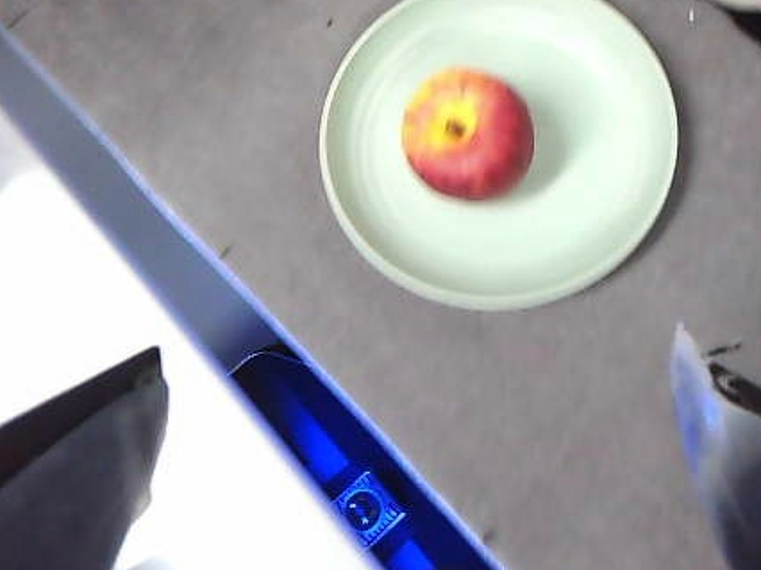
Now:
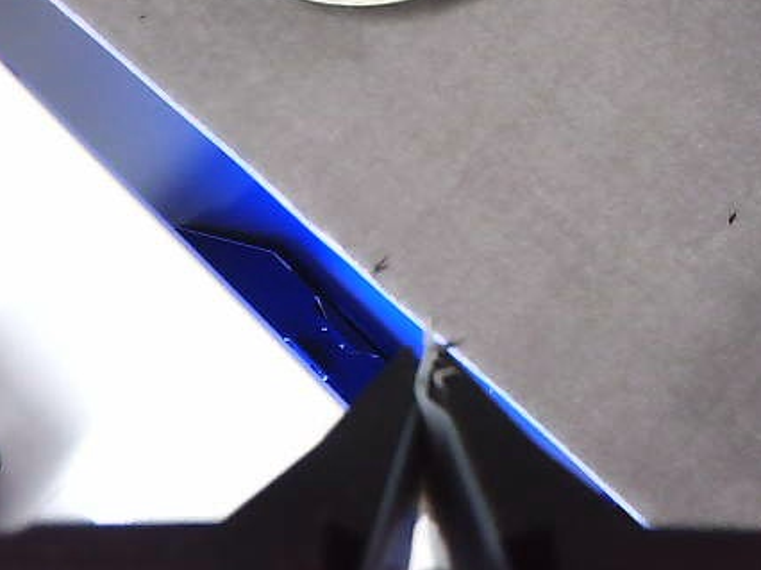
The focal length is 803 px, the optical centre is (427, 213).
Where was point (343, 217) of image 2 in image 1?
[458, 488]
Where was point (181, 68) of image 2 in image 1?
[323, 337]
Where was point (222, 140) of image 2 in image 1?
[356, 402]
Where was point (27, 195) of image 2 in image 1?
[188, 444]
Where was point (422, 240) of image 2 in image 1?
[528, 517]
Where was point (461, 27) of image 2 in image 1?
[570, 317]
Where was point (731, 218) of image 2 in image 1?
out of view
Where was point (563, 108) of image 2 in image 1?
[660, 402]
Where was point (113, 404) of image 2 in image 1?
out of view
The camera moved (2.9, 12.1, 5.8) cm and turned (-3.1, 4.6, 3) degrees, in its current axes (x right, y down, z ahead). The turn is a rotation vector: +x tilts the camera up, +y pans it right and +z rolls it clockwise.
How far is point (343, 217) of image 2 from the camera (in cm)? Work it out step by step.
Match in image 1: (458, 488)
Lens distortion: small
Corrected for the turn = (458, 488) rotated by (3.1, -4.6, -3) degrees = (407, 440)
Shift in y = 440 − 217 = 223 px
Pixels from centre = 440 − 213 = 227 px
Depth = (focal length × move down − pixels from centre × move ahead) / shift = (803 × 12.1 − 227 × 5.8) / 223 = (9716.3 − 1316.6) / 223 = 8399.7 / 223 = 37.7 cm
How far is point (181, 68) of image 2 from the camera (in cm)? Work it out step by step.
Match in image 1: (323, 337)
Lens distortion: small
Corrected for the turn = (323, 337) rotated by (3.1, -4.6, -3) degrees = (263, 301)
Shift in y = 301 − 68 = 233 px
Pixels from centre = 301 − 213 = 88 px
Depth = (focal length × move down − pixels from centre × move ahead) / shift = (803 × 12.1 − 88 × 5.8) / 233 = (9716.3 − 510.4) / 233 = 9205.9 / 233 = 39.5 cm
